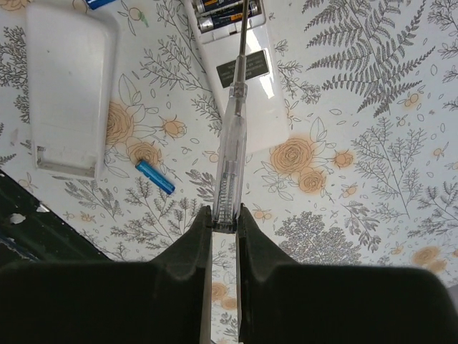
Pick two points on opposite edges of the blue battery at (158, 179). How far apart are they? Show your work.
Actual size: about 4.3 cm
Edge pixels: (138, 162), (173, 191)
Size in pixels = sqrt((173 - 138)^2 + (191 - 162)^2) = 45 px
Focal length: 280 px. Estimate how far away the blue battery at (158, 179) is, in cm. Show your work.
Depth = focal length * actual size / size in pixels = 280 * 4.3 / 45 = 26.8 cm
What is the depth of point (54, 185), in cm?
26.4
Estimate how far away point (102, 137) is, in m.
0.231
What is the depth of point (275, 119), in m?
0.236
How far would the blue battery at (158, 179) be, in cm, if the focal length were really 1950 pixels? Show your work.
Depth = focal length * actual size / size in pixels = 1950 * 4.3 / 45 = 186.3 cm
